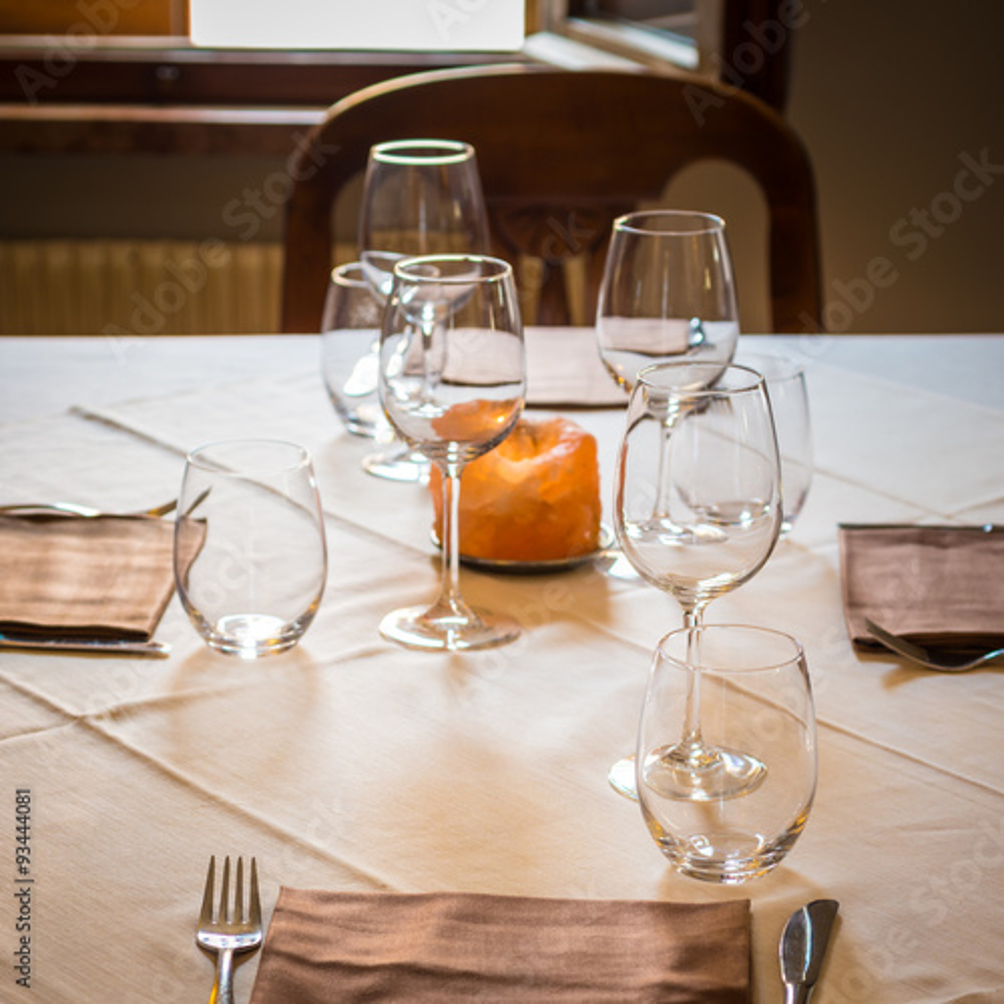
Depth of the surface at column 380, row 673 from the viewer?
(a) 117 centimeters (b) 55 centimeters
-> a
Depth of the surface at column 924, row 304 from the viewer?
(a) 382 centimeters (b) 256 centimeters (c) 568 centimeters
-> b
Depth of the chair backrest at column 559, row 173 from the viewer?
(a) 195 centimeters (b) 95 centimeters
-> a
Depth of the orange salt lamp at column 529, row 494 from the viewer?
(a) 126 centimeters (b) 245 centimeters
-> a
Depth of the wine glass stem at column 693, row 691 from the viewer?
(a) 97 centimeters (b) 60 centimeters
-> a
